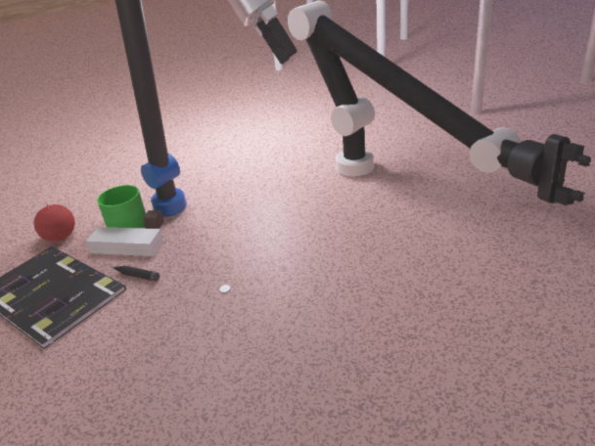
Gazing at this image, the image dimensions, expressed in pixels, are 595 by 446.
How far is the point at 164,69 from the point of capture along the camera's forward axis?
207.8cm

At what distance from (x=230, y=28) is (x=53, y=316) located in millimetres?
2041

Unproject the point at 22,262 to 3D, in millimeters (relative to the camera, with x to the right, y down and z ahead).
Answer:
(-553, 79, 1022)

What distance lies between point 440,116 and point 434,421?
58.7cm

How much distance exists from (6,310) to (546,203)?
1.007 metres

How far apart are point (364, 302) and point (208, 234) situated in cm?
36.7

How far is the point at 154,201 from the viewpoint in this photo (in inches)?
43.56

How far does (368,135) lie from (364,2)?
1661mm

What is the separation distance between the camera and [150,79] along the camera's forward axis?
954 millimetres

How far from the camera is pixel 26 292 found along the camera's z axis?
3.022 ft

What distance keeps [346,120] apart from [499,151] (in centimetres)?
31.2

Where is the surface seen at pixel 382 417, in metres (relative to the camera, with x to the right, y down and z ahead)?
(0.105, 0.243, 0.660)

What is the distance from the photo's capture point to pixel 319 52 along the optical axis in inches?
43.18

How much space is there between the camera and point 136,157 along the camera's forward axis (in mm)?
1389

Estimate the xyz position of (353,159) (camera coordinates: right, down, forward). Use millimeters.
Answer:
(125, -141, 1173)

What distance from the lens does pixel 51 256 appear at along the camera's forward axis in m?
1.011

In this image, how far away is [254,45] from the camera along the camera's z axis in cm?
224.4

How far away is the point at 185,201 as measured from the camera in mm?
1133
